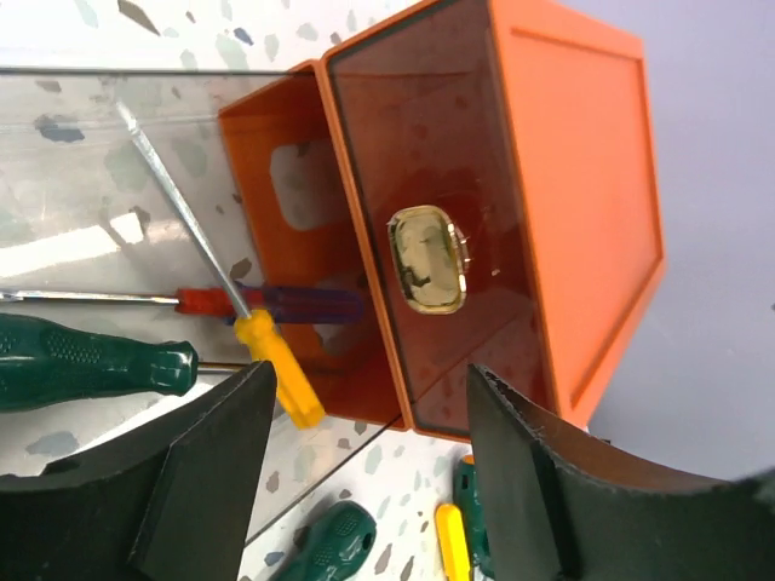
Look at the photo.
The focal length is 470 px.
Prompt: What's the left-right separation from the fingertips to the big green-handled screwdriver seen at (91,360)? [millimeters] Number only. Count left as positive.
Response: 94

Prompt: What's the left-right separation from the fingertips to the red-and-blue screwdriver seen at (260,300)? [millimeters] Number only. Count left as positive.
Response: 54

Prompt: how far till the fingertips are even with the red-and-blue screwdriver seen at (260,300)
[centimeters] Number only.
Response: 6.4

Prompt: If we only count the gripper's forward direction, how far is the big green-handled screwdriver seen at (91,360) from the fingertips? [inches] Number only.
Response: 0.3

